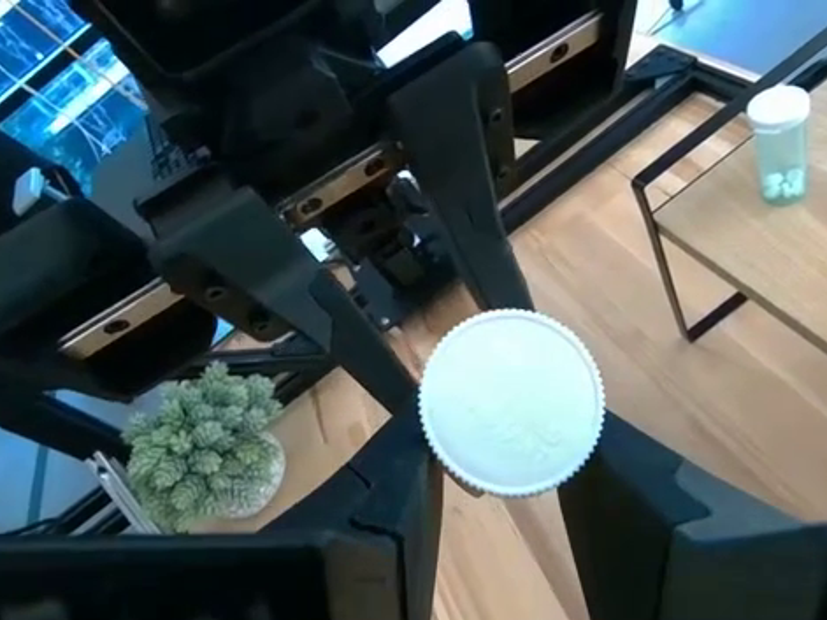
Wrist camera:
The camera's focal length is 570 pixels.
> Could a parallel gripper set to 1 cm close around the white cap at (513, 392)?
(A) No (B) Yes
(A) No
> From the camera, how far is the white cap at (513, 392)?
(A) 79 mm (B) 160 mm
(A) 79 mm
